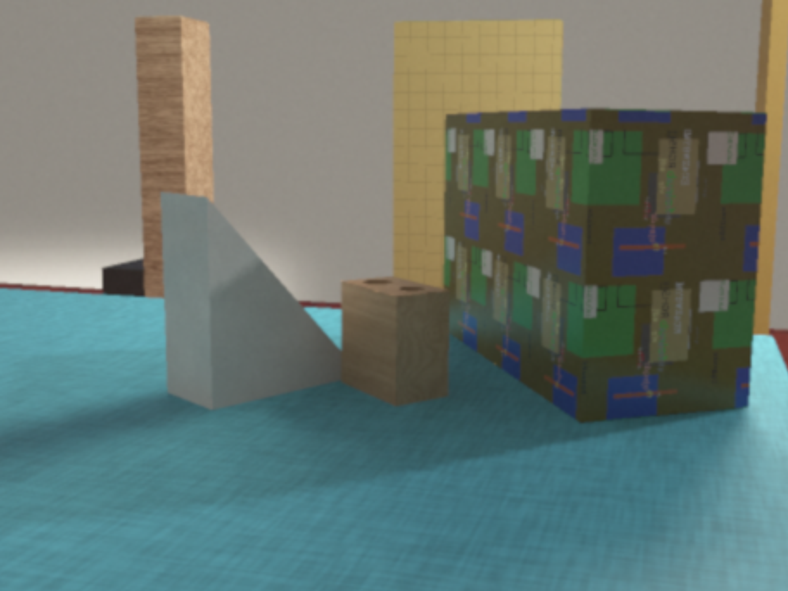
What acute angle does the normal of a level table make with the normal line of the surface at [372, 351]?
90°
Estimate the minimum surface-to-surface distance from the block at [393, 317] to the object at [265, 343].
0.4 cm
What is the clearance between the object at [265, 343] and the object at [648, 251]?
9.0 cm
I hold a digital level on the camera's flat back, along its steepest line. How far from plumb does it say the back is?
10°
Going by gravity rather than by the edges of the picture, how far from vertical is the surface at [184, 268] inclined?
0°
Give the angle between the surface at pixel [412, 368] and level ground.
90°
